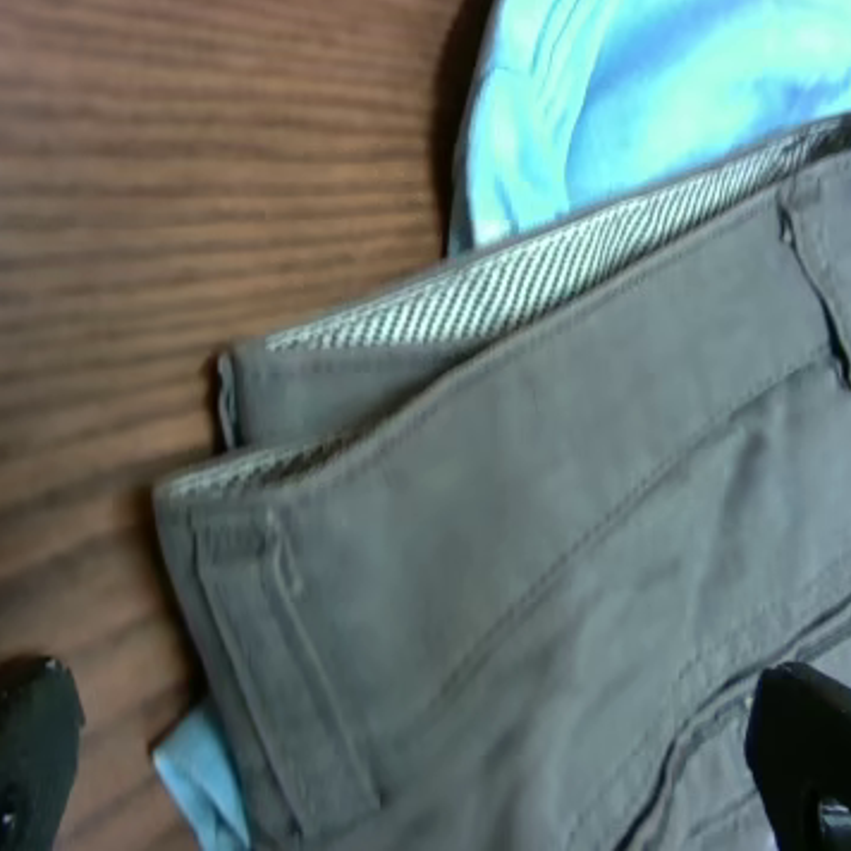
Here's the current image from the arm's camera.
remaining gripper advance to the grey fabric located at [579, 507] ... 1.8 inches
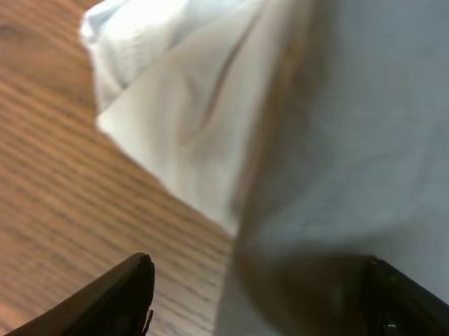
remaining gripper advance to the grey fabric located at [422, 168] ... 2.0 inches
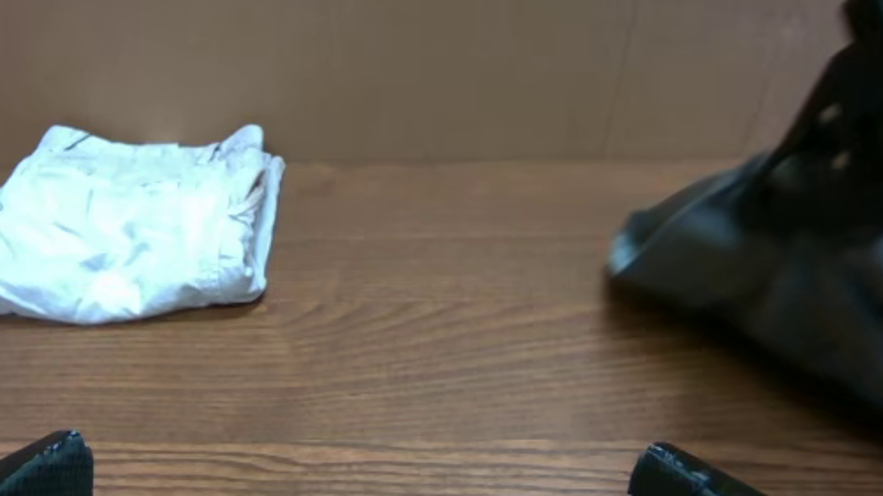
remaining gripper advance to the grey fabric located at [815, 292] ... 6.7 inches
